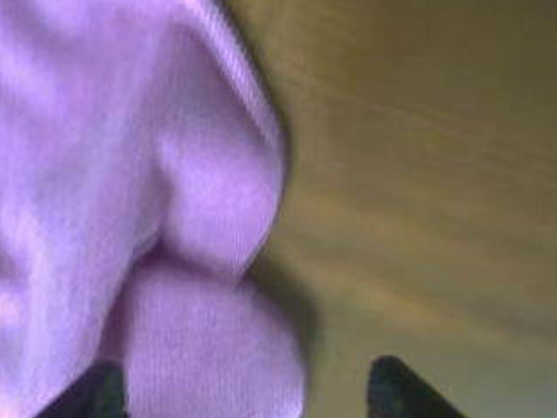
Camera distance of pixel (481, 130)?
The camera is 0.226 meters from pixel (481, 130).
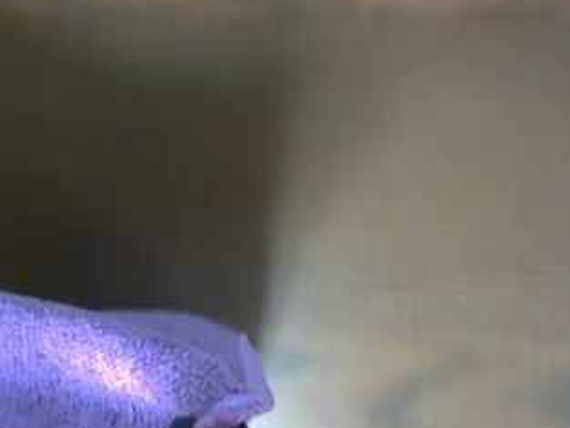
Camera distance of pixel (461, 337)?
The camera is 0.330 meters from pixel (461, 337).
